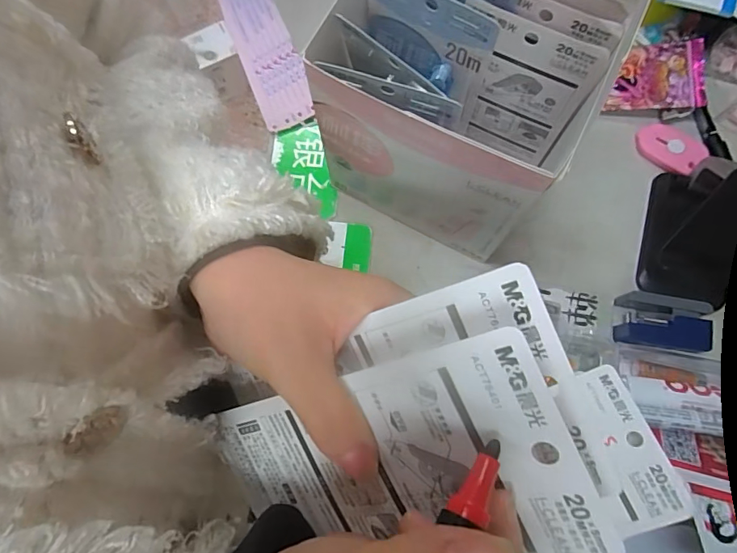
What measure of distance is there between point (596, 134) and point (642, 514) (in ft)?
1.006

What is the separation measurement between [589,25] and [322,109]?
0.159 meters

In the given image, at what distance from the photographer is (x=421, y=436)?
167 millimetres

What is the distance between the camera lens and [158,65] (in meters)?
0.259

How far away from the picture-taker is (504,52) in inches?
11.10

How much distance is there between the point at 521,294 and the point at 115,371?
14.0 cm

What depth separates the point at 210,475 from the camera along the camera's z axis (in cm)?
22.4

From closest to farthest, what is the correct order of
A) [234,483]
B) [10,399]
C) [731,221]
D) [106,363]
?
1. [10,399]
2. [106,363]
3. [234,483]
4. [731,221]

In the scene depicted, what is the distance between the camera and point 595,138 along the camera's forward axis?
41.4cm

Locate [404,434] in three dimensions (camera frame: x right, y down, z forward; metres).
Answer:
(0.013, 0.057, 0.170)

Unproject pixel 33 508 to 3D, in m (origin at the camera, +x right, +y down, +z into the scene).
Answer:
(-0.099, 0.069, 0.139)

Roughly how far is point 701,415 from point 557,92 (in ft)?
0.745

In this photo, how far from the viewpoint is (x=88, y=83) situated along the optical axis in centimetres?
18.2

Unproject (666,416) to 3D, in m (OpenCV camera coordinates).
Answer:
(0.192, 0.090, 0.303)

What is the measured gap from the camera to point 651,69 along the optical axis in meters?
0.414

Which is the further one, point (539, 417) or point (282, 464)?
point (282, 464)

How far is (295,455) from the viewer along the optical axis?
202mm

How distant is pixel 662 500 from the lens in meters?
0.248

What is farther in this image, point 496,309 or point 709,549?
point 709,549

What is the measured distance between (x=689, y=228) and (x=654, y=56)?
178 mm

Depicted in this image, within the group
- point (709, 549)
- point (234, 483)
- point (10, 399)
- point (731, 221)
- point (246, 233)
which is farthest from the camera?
point (731, 221)

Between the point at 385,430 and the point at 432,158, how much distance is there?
0.160 m

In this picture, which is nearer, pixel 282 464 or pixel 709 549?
pixel 282 464
